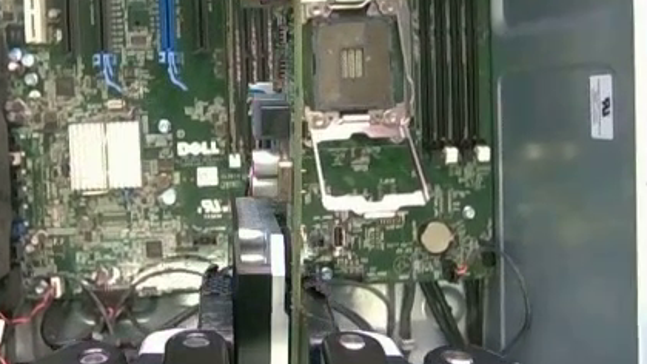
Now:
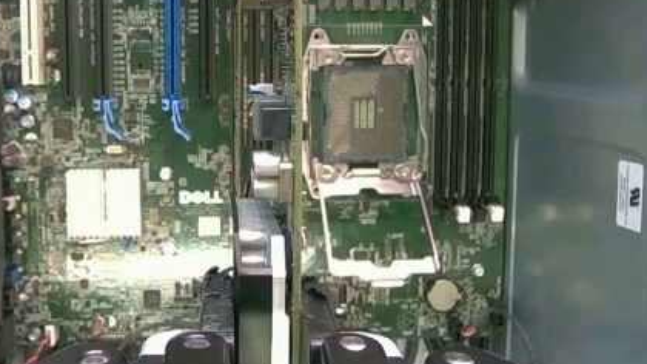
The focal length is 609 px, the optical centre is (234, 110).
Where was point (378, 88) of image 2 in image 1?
[364, 38]
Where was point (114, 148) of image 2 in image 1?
[114, 103]
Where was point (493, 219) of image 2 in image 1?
[480, 159]
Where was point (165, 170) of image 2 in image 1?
[163, 122]
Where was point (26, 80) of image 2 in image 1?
[30, 38]
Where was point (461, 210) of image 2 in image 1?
[449, 151]
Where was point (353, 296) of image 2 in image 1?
[349, 242]
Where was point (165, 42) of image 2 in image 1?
[160, 0]
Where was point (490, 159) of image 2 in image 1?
[475, 103]
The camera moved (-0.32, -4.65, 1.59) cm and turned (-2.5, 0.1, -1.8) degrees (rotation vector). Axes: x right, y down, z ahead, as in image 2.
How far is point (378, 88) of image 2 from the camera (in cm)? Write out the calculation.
Match in image 1: (364, 38)
Lens distortion: small
Without the rotation = (364, 38) rotated by (2.5, -0.1, 1.8) degrees = (366, 15)
Shift in y = 15 - 88 = -73 px
Pixels from centre = 15 - 110 = -95 px
Depth = (focal length * move down - pixels from centre * move ahead) / shift = (609 * (-4.65) - (-95) * 1.59) / (-73) = (-2831.85 - (-151.05)) / (-73) = -2680.8 / (-73) = 36.7 cm
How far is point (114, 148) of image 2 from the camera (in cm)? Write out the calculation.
Match in image 1: (114, 103)
Lens distortion: small
Without the rotation = (114, 103) rotated by (2.5, -0.1, 1.8) degrees = (113, 73)
Shift in y = 73 - 148 = -75 px
Pixels from centre = 73 - 110 = -37 px
Depth = (focal length * move down - pixels from centre * move ahead) / shift = (609 * (-4.65) - (-37) * 1.59) / (-75) = (-2831.85 - (-58.83)) / (-75) = -2773.02 / (-75) = 37.0 cm
